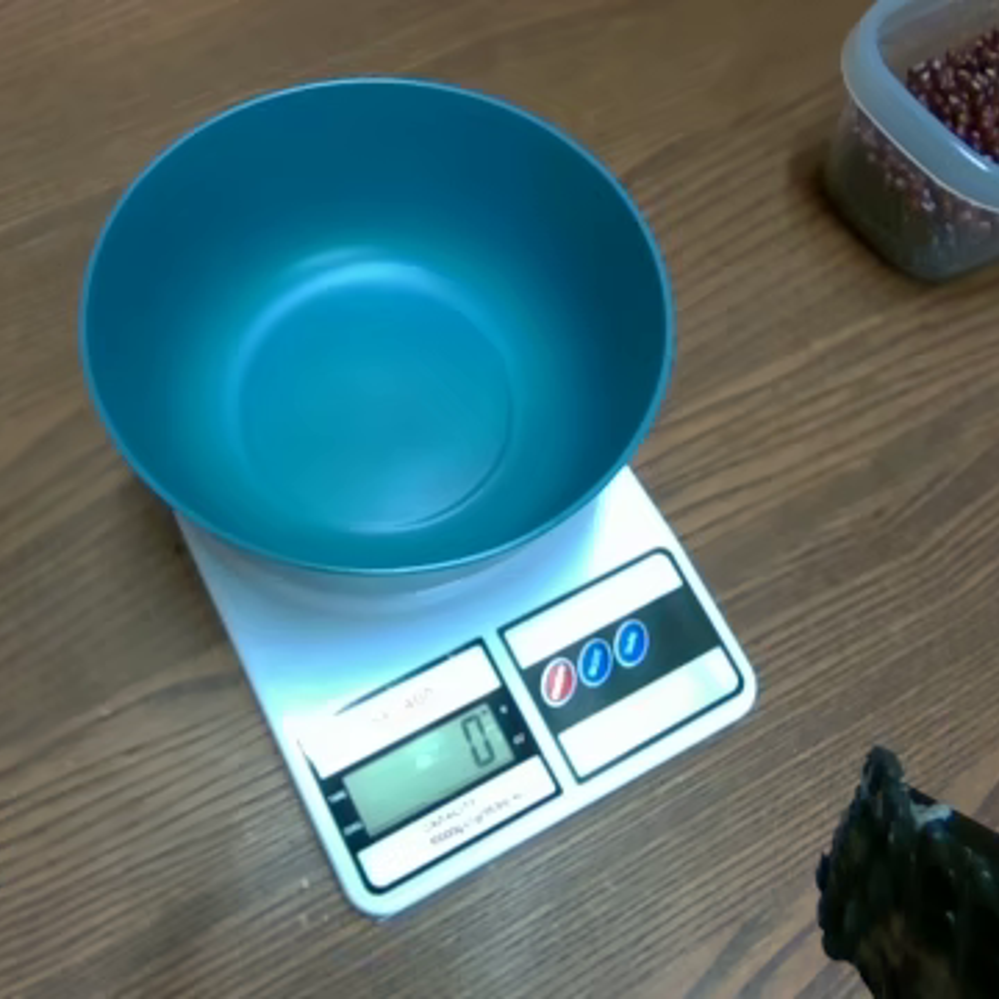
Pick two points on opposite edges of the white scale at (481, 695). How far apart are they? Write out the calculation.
Actual span ~ 15.0 cm
Edges: (273, 725), (675, 537)
Apparent span = sqrt((675 - 273)**2 + (725 - 537)**2) = 444 px
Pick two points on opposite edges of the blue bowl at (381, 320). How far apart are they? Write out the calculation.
Actual span ~ 16.5 cm
Edges: (81, 326), (670, 326)
Apparent span = 670 - 81 = 589 px
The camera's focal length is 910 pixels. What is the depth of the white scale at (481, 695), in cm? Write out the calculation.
Distance from the camera = focal length * actual span / apparent span = 910 * 15.0 / 444 = 30.7 cm
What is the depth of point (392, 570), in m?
0.23
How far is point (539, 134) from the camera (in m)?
0.28
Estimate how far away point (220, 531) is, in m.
0.23
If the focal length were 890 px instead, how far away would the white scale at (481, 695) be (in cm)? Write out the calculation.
Distance from the camera = focal length * actual span / apparent span = 890 * 15.0 / 444 = 30.1 cm
